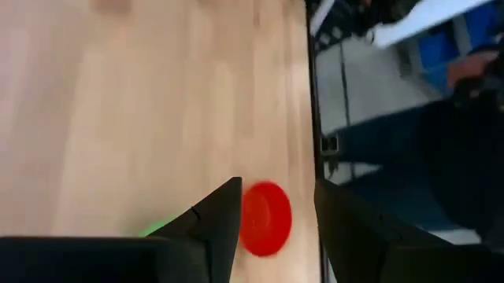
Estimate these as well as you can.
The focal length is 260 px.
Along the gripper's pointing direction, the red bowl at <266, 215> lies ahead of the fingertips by 29.6 cm.
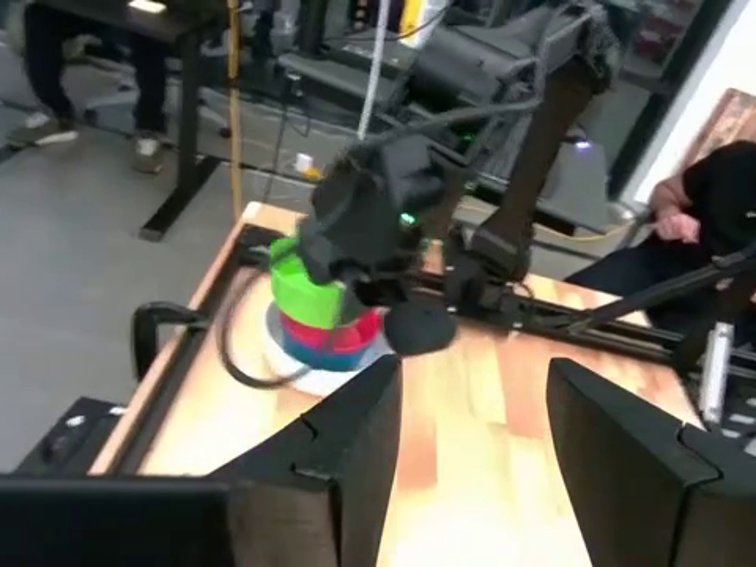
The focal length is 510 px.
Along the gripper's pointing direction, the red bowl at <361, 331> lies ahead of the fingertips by 38.1 cm.
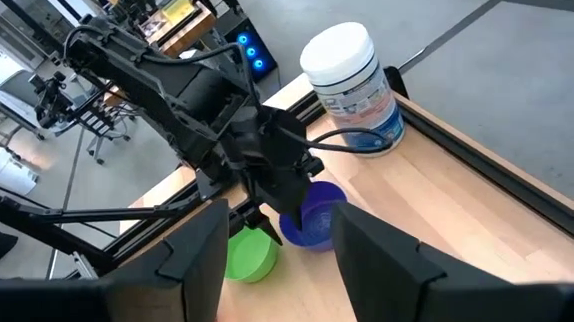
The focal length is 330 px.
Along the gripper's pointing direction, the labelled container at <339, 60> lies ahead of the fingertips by 37.5 cm.
